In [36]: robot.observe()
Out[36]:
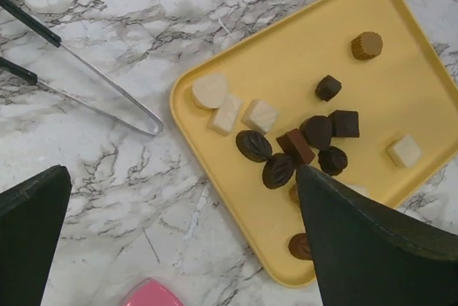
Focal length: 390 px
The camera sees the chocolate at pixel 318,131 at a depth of 361mm.
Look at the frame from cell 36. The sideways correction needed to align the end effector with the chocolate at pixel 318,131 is 119mm to the right.
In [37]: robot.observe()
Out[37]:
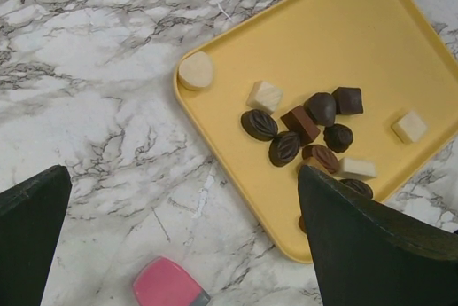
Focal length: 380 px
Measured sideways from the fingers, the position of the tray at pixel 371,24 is 202mm to the right.
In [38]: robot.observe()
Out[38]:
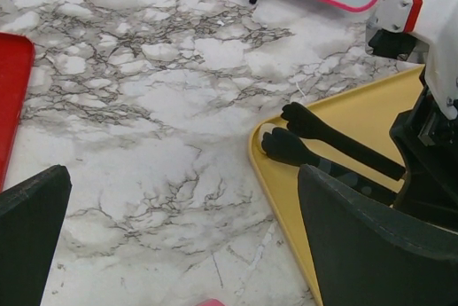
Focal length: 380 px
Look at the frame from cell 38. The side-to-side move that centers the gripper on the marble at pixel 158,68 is 35mm to the left.
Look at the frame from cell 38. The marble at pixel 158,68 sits 407mm from the camera.
